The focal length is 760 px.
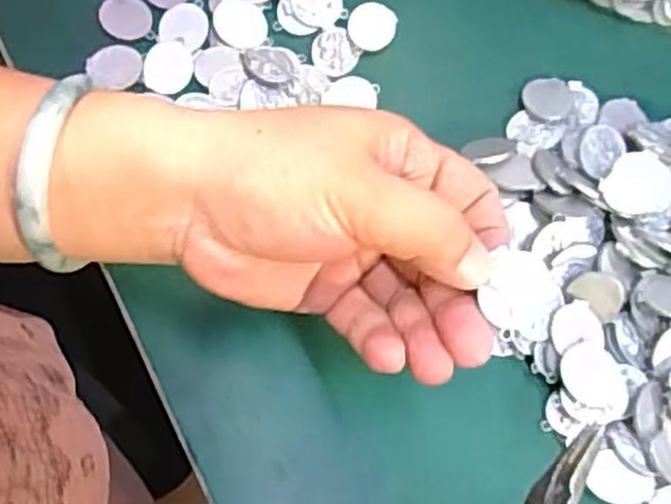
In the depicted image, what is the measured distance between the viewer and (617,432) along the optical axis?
1.031 ft

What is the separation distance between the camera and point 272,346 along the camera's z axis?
31.6cm

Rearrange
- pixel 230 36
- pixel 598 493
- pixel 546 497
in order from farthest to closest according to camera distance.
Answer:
pixel 230 36 > pixel 598 493 > pixel 546 497

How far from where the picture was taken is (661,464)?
12.11 inches

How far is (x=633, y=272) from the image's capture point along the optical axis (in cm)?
33.3

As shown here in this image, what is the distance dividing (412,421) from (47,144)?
17.6 cm

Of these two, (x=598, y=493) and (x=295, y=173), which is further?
(x=598, y=493)

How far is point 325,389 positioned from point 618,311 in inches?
4.77

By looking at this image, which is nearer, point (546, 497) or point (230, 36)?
point (546, 497)

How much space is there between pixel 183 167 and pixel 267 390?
0.363 ft

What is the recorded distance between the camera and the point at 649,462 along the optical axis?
0.307 meters

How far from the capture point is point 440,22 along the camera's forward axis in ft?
1.249

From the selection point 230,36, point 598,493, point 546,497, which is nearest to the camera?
point 546,497

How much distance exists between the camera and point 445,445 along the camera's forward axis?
1.013ft

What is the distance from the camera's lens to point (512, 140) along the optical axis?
357 mm

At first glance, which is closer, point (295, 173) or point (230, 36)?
point (295, 173)

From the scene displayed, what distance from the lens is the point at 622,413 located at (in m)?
0.316

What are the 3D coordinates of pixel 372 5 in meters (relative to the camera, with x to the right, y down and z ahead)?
(0.015, -0.113, 0.374)

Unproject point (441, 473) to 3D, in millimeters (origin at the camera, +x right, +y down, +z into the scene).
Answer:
(41, 88, 303)

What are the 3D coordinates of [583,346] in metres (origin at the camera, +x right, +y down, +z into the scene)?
(0.097, 0.039, 0.318)

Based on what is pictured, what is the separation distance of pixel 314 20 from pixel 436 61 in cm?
5.9

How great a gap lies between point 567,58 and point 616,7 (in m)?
0.036

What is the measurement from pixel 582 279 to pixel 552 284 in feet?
0.037
